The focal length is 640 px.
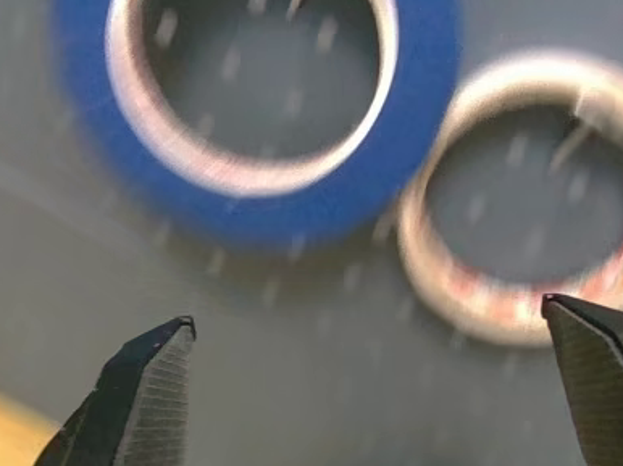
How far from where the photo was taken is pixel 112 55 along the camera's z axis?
0.23 m

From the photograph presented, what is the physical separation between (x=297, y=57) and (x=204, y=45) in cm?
3.6

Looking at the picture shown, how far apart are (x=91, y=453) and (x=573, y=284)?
0.23 meters

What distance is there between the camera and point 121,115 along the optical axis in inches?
9.27

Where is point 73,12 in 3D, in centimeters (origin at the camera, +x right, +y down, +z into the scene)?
(-8.0, -7.4, 22.3)

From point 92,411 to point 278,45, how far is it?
6.99 inches

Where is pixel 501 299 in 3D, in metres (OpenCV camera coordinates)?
(0.083, 0.029, 0.274)

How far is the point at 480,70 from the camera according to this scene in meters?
0.23

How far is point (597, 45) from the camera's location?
0.23m

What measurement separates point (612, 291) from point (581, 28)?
0.11m

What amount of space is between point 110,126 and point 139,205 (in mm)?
55

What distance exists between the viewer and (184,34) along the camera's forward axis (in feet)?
0.81

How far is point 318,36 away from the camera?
239 millimetres

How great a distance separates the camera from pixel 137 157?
0.794 ft

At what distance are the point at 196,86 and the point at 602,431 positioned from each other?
0.667 feet

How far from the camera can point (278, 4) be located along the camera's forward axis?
0.776 ft

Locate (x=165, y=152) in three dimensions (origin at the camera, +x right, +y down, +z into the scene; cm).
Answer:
(-5.4, -2.9, 24.1)

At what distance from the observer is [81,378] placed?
331 mm
